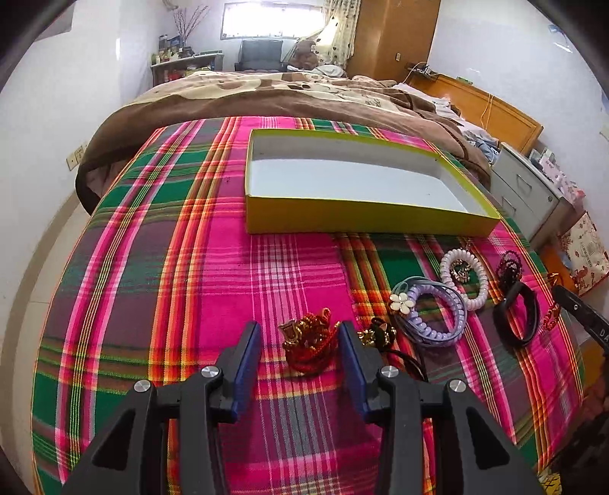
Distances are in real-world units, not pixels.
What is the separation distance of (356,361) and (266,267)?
91 millimetres

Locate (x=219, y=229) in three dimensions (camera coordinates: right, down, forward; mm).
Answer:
(-64, -29, 173)

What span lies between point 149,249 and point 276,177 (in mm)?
141

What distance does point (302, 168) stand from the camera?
24.4cm

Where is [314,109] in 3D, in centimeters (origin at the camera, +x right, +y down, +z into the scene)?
(4.2, -51.3, 64.3)

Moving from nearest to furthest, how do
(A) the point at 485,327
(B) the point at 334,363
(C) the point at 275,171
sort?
1. (B) the point at 334,363
2. (A) the point at 485,327
3. (C) the point at 275,171

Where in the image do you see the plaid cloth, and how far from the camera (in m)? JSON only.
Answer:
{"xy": [190, 289], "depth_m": 0.137}

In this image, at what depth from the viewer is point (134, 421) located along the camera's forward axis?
1.80 inches

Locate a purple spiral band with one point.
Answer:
[434, 316]

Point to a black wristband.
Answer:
(517, 316)

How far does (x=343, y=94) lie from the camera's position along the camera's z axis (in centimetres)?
90.1

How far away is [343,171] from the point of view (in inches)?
9.87

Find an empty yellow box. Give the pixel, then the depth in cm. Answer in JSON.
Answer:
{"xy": [342, 217], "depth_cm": 17.0}

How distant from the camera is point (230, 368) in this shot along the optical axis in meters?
0.079

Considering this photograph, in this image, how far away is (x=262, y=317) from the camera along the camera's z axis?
134mm

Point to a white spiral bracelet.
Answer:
[462,277]

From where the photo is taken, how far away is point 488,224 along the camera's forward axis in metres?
0.200

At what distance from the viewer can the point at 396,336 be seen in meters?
0.135

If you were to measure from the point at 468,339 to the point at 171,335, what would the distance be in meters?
0.202

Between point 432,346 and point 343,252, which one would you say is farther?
point 343,252

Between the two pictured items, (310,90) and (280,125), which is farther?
(310,90)

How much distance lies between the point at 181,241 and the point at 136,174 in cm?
14.6
